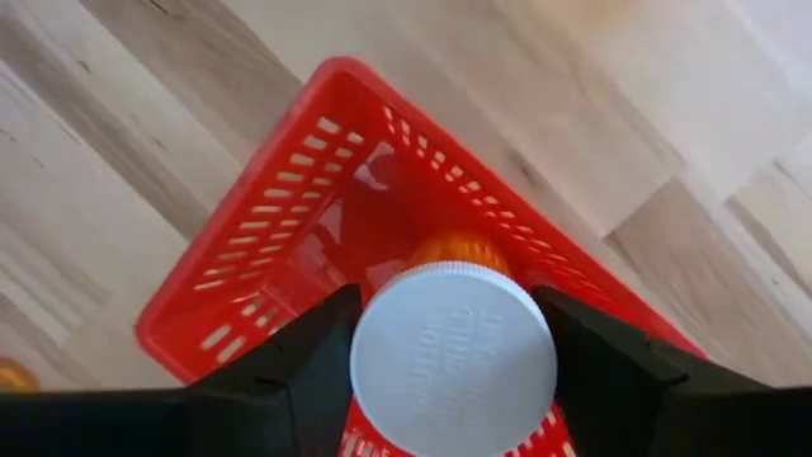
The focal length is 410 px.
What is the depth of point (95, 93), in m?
0.178
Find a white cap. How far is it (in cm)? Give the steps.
Location: (371, 359)
Edges: (372, 422), (532, 299)
Apparent size = sqrt((532 - 372)^2 + (422 - 299)^2) = 202 px
Physical size: about 4.2 cm
Distance from the camera = focal length * physical size / apparent size = 410 * 4.2 / 202 = 8.5 cm
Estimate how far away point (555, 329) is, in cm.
9.0
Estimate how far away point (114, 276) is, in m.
0.192
